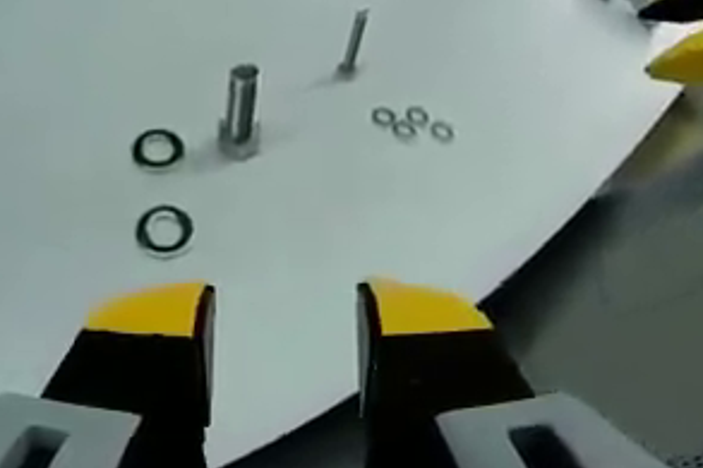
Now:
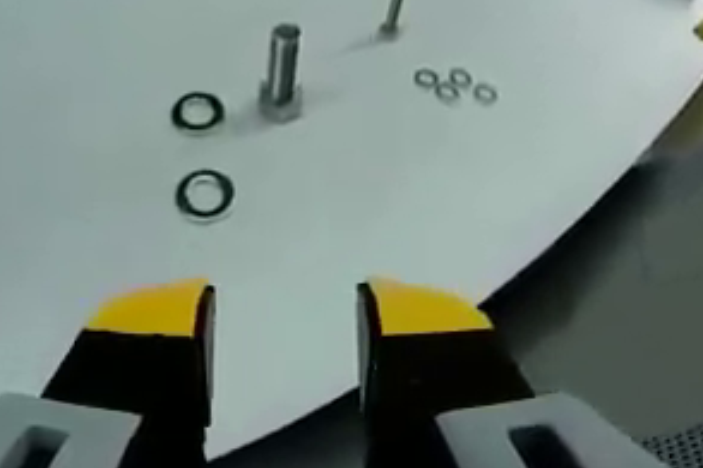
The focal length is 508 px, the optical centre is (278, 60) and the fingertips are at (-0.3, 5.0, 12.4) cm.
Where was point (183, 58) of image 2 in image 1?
[147, 92]
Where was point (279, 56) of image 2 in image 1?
[237, 95]
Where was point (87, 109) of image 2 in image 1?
[51, 142]
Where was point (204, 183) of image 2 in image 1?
[164, 219]
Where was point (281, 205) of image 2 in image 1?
[242, 240]
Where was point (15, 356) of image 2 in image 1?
out of view
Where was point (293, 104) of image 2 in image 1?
[252, 142]
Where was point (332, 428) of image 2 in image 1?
[319, 443]
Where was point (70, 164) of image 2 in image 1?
[34, 196]
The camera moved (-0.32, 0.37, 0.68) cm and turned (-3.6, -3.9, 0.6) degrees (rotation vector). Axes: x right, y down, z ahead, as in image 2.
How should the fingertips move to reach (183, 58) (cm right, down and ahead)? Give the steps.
In image 1: (147, 92)
Lens distortion: small
Without the rotation = (147, 92) rotated by (3.6, 3.9, -0.6) degrees = (184, 61)
Shift in y = 61 - 58 = 3 px, too small to triangulate
Depth ≈ 37.1 cm
Right of the camera = (x - centre x) · depth / focal length = (183 - 278) · 37.1 / 508 = -6.9 cm
Down from the camera = (y - centre y) · depth / focal length = (58 - 60) · 37.1 / 508 = -0.1 cm
Offset = (right, down, depth) - fingertips = (-6.9, -0.1, 37.1) - (-0.3, 5.0, 12.4) = (-6.6, -5.1, 24.7) cm
Between the fingers? no
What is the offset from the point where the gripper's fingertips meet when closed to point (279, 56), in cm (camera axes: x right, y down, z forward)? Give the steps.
In image 1: (237, 95)
Lens distortion: small
Without the rotation = (237, 95) rotated by (3.6, 3.9, -0.6) degrees = (272, 63)
Shift in x = 272 - 279 = -7 px, too small to triangulate
Depth ≈ 30.3 cm
Right of the camera = (x - centre x) · depth / focal length = (279 - 278) · 30.3 / 508 = 0.1 cm
Down from the camera = (y - centre y) · depth / focal length = (56 - 60) · 30.3 / 508 = -0.2 cm
Offset = (right, down, depth) - fingertips = (0.1, -0.2, 30.3) - (-0.3, 5.0, 12.4) = (0.4, -5.2, 17.9) cm
Between the fingers? no
